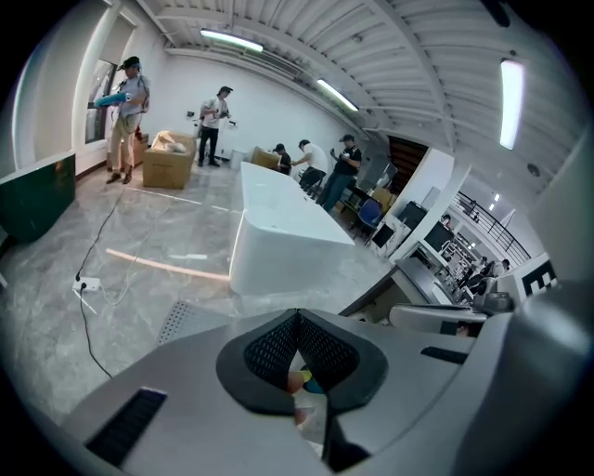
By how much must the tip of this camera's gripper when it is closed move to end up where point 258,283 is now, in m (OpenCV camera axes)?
(-0.247, 0.220, 0.754)

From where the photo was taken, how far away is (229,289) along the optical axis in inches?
35.04

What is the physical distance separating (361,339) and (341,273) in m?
1.660

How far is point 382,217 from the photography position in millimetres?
2880

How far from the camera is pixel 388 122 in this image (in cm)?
257.2

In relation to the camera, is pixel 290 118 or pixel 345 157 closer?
pixel 345 157

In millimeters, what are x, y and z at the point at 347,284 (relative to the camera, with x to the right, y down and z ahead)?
(580, 499, 1483)

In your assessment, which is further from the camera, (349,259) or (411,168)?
(411,168)

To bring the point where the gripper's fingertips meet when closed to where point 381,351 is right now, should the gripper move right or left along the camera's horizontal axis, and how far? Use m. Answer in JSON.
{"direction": "right", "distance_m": 0.029}

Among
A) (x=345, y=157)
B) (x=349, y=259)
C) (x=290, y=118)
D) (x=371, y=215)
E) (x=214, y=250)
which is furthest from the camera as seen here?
(x=290, y=118)

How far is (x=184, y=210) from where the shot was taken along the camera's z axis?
4.131 feet

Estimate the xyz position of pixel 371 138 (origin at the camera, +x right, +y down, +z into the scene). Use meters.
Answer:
(2.489, -3.333, 3.689)

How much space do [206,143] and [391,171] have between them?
15.415 feet

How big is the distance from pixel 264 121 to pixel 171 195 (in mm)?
3147

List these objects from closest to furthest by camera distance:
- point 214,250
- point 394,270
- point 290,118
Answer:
point 394,270 → point 214,250 → point 290,118

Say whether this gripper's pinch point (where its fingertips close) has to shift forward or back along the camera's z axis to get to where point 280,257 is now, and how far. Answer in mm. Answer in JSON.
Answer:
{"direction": "forward", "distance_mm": 660}

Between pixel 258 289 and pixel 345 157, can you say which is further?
pixel 345 157

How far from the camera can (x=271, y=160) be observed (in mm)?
3159

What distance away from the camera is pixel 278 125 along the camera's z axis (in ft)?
10.340

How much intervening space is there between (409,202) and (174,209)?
4.242 m

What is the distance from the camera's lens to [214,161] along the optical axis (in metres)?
2.699

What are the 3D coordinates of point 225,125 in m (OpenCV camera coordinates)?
(-1.793, -2.907, 2.755)

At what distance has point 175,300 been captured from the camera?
2.132 ft

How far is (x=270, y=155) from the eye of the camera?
122.01 inches

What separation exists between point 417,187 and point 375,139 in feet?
7.548

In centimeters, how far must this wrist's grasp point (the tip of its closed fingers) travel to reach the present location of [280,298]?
99.1

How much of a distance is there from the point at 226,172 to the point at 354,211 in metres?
3.035
